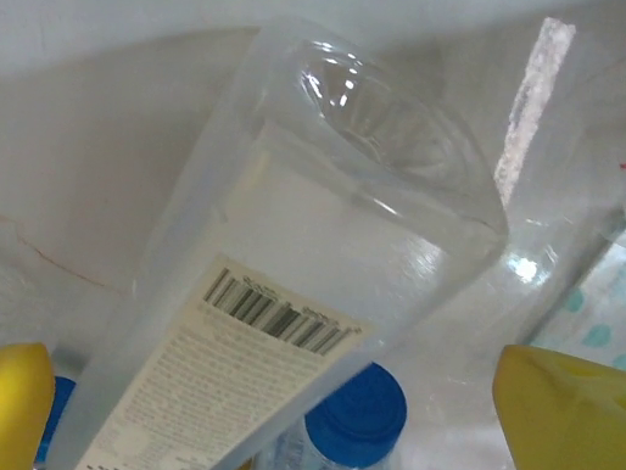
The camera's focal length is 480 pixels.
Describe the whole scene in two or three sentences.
A translucent plastic bottle with a barcode label lies tilted across the view, its base toward the upper right. Below it is a clear container with a blue cap, and yellow gripper fingers show at the left and right edges. The surface around them is pale and shiny, and an item with teal spots is partly visible at the right.
What's the lateral misalignment of the blue cap at pixel (362, 410) relative to the jaws in centimeters?
right by 2.8
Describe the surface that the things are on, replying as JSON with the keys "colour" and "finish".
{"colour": "whitish grey", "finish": "shiny"}
Where is the blue cap at pixel (362, 410) vertically relative to where my hand is pointing, in the wrist camera image in centimeters?
down by 5.7
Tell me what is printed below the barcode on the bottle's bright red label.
The label is pale cream or white rather than red, and below the barcode are lines of small print too blurry to read.
